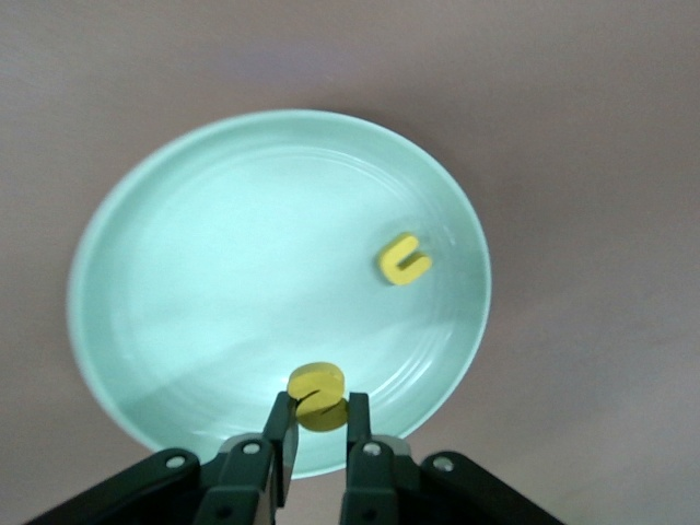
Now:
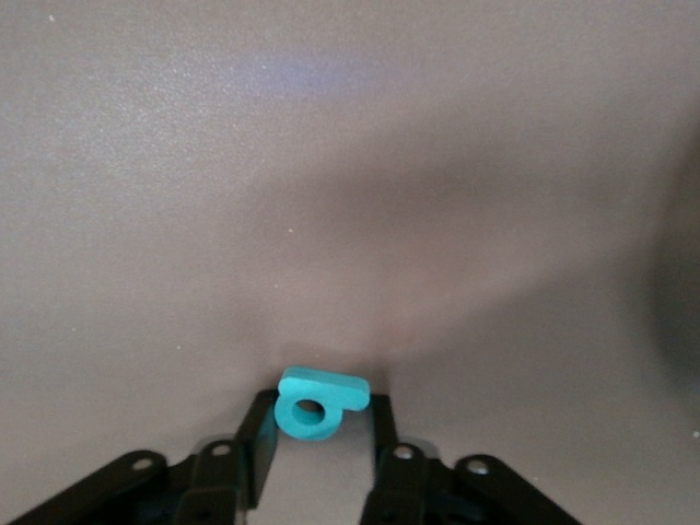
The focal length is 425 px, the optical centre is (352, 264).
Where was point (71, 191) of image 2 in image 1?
out of view
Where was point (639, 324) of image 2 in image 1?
[77, 387]
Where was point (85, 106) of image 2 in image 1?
out of view
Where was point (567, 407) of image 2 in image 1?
[46, 440]
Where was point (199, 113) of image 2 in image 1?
out of view
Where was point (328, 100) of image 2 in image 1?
out of view
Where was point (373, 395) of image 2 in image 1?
on the gripper
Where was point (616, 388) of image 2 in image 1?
[78, 425]
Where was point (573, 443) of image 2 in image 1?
[62, 460]
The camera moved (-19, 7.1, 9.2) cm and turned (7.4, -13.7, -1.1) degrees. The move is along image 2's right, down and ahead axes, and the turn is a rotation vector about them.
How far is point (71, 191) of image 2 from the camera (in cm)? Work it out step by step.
Same point in image 1: out of view, so can't triangulate
Depth ≈ 13.7 cm
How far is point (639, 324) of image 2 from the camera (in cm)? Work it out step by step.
Same point in image 1: (77, 387)
Lens distortion: small
Corrected for the turn = (77, 387) rotated by (-7.4, 13.7, 1.1) degrees = (193, 427)
Parallax in x = 193 - 639 = -446 px
Pixels from centre = 193 - 352 = -159 px
Depth = (focal length · move right - pixels from centre · move ahead) / parallax = (425 · (-19) - (-159) · 9.2) / (-446) = (-8075 - (-1462.8)) / (-446) = -6612.2 / (-446) = 14.8 cm
